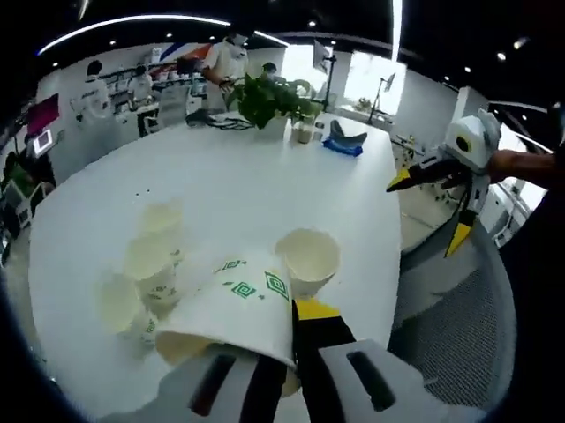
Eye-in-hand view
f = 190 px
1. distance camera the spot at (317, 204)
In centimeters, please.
42.8 cm.
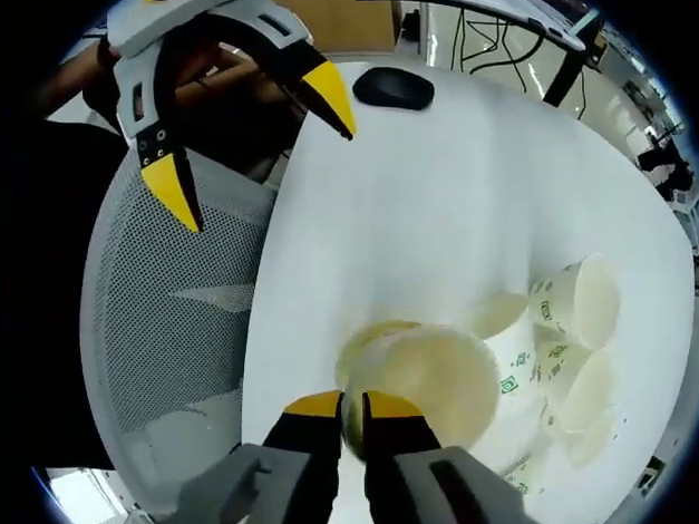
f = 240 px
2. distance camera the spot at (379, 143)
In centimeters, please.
23.3 cm.
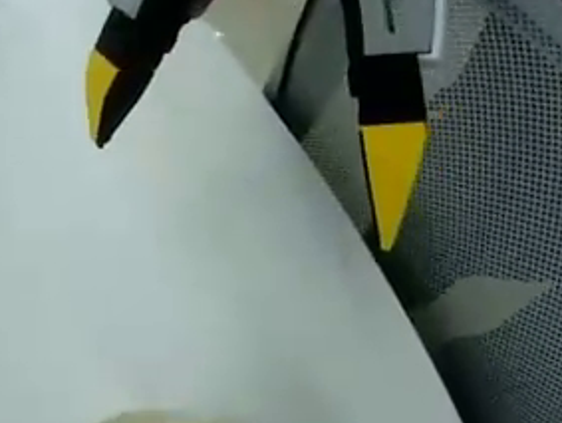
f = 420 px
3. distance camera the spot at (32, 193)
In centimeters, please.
27.2 cm.
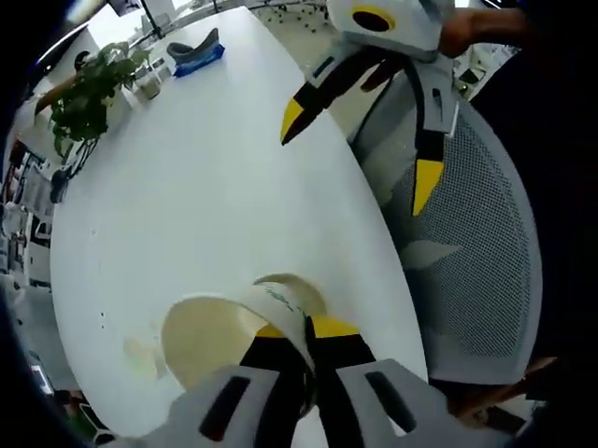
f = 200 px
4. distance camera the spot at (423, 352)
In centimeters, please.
21.1 cm.
